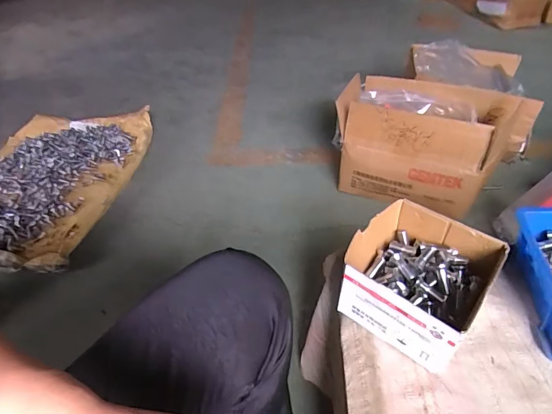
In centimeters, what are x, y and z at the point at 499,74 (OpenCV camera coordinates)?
(65.2, -38.7, 114.1)

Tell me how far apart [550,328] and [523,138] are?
0.928 metres

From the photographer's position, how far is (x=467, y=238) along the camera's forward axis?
1.531 ft

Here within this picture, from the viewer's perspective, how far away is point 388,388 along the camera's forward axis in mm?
399

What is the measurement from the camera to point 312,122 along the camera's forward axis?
62.39 inches

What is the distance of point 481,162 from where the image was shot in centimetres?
92.6

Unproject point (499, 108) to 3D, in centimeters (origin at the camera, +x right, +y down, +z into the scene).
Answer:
(62.8, -27.6, 109.9)

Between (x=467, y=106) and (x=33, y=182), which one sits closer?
(x=467, y=106)

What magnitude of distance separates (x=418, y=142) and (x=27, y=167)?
1.232 meters

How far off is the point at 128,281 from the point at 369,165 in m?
0.676

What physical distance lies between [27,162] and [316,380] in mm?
1213

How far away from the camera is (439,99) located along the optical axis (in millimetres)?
1075

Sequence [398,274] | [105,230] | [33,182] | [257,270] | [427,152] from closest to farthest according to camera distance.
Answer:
[257,270] < [398,274] < [427,152] < [105,230] < [33,182]

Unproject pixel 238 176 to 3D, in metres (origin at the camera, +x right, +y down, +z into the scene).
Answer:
(-0.122, -0.100, 1.278)

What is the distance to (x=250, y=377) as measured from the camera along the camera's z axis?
361mm

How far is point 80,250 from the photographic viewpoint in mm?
984

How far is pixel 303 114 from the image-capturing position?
1.604 m

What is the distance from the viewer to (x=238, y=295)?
36.5cm

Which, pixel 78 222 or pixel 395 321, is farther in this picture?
pixel 78 222

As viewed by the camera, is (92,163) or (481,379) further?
(92,163)

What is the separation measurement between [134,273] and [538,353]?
0.810 m

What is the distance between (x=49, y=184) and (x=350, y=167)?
926 mm

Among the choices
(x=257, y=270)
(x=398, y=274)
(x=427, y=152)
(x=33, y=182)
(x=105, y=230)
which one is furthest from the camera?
(x=33, y=182)
